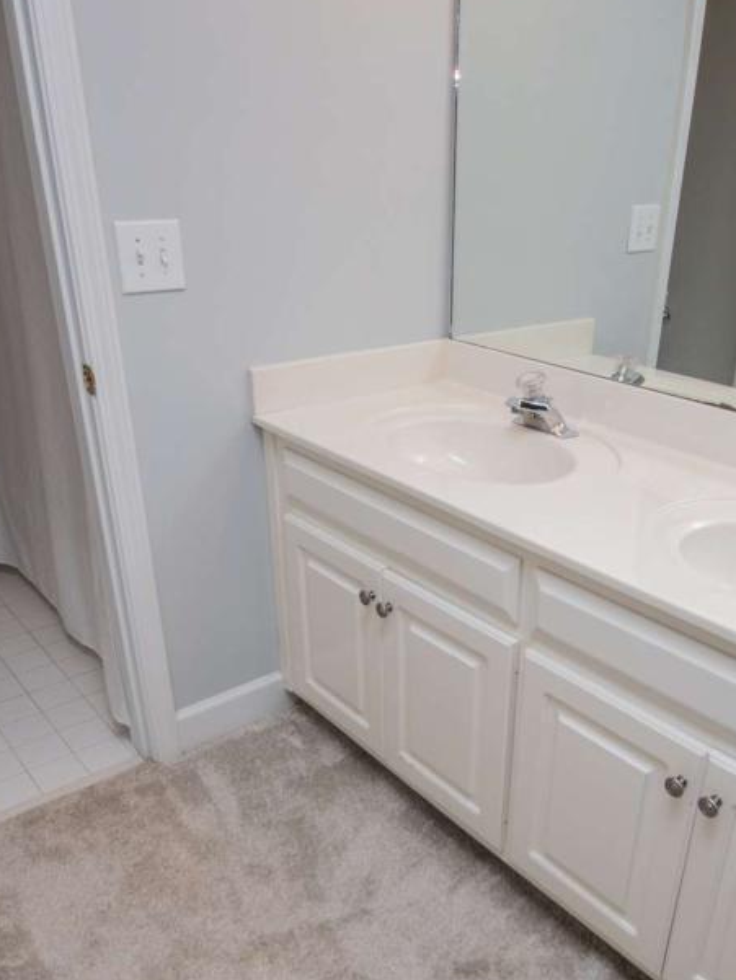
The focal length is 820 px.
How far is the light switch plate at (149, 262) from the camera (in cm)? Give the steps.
Endpoints: (149, 219), (149, 294)
Real size ≈ 13.7 cm
Size in pixels = 294 - 219 = 75 px
Distance from the camera = focal length * real size / size in pixels = 820 * 13.7 / 75 = 149.8 cm
